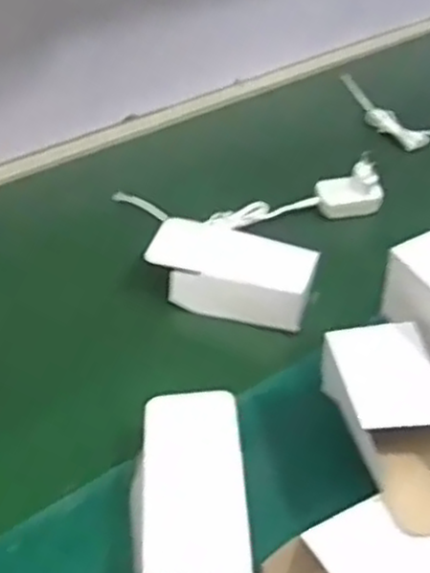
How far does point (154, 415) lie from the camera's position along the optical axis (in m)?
0.525

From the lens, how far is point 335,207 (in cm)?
79.1

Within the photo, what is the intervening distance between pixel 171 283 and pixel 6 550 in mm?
275

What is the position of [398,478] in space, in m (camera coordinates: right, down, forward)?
(0.118, 0.125, 0.497)

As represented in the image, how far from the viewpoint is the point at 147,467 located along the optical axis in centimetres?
49.2

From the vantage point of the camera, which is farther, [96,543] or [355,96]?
[355,96]

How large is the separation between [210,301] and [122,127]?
34.1cm

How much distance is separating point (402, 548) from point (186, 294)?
29.5 centimetres

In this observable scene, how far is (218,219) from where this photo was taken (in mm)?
752

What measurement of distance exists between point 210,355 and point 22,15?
417 millimetres

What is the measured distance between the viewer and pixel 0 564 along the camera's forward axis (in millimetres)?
474

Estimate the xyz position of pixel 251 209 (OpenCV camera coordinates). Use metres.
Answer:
(0.036, -0.078, 0.775)

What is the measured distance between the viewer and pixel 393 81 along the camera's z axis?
1.702 metres

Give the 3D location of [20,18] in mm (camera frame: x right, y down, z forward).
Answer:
(-206, -283, 788)

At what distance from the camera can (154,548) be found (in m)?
0.449

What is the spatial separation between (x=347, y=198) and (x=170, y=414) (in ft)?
1.197

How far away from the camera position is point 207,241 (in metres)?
0.695

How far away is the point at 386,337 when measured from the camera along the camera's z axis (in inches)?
21.30

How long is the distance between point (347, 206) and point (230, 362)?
0.228 metres

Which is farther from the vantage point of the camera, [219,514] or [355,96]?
[355,96]
